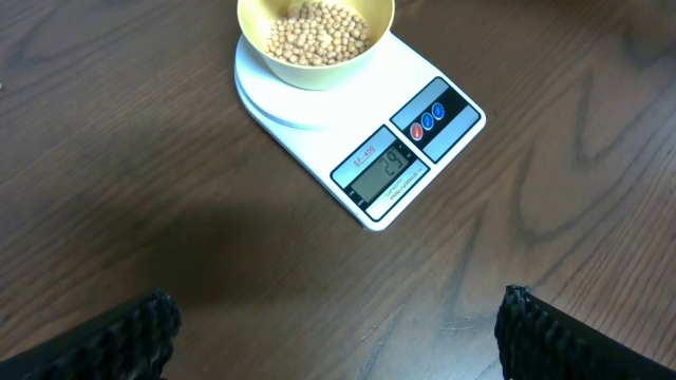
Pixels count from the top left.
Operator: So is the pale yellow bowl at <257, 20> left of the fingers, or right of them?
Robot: In the photo, the pale yellow bowl at <257, 20> is found to the left of the gripper.
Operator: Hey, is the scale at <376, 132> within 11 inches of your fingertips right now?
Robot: Yes
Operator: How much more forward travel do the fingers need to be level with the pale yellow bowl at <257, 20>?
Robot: For the fingertips to be even with the pale yellow bowl at <257, 20>, the arm must advance 23.7 centimeters.
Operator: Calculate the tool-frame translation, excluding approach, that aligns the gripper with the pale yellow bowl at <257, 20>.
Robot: To line the gripper up with the pale yellow bowl at <257, 20> in its own frame, it should move 6.7 centimeters left and 7.4 centimeters up.
